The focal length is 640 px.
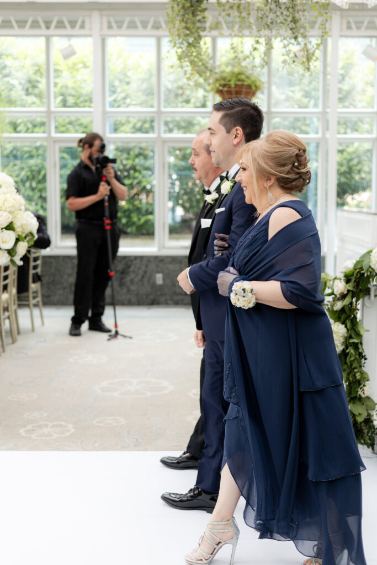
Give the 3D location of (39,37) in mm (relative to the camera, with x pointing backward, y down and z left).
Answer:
(-8492, -3239, 1972)

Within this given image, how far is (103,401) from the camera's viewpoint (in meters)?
4.35

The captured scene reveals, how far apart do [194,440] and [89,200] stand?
3.70m

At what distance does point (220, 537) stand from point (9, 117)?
756 cm

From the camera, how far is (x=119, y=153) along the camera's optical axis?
28.3 feet

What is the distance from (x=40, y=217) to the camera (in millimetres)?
6559

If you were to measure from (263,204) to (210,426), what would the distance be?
1.01m

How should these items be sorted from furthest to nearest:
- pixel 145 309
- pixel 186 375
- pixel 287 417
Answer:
1. pixel 145 309
2. pixel 186 375
3. pixel 287 417

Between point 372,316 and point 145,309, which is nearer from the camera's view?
point 372,316

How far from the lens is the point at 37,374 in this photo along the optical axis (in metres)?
5.02

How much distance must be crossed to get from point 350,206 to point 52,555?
7.49 meters

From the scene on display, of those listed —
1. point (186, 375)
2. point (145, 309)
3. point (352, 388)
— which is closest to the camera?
point (352, 388)

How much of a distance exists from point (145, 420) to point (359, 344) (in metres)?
1.45

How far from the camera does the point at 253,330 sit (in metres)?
2.04

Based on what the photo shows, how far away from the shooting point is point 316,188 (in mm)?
8672

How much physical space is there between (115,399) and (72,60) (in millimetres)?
5628

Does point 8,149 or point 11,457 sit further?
point 8,149

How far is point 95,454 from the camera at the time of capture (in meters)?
3.29

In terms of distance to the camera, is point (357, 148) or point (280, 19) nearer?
point (280, 19)

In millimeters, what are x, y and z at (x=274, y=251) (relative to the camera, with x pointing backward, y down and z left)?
(-1985, -95, -266)

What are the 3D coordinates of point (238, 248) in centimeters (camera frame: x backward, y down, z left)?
(-215, -11, -17)

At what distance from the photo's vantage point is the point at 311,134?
8.73 m

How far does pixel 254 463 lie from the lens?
6.61 ft
